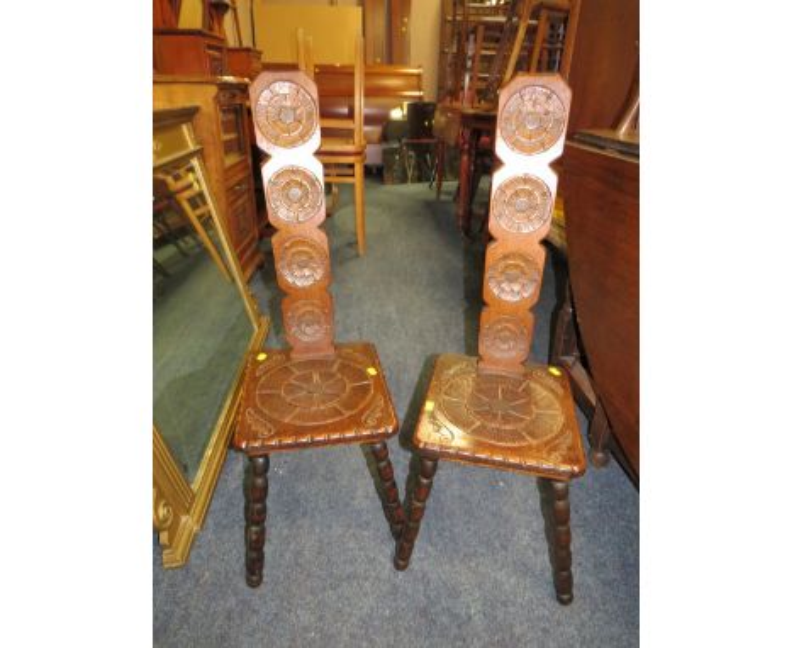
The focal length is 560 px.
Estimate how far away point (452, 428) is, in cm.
98.8
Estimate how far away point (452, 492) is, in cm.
134.3
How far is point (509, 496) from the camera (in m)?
1.333
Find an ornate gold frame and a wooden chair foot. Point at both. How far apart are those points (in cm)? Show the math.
Ornate gold frame: pixel (167, 474), depth ≈ 110.2 cm
Wooden chair foot: pixel (257, 518), depth ≈ 105.3 cm
Gap in the image plane ≈ 20.0 cm
Depth gap = 110.2 - 105.3 = 4.9 cm
Straight-line distance = √(gap in the image plane² + depth gap²) = √(20.0² + 4.9²) = 20.6 cm
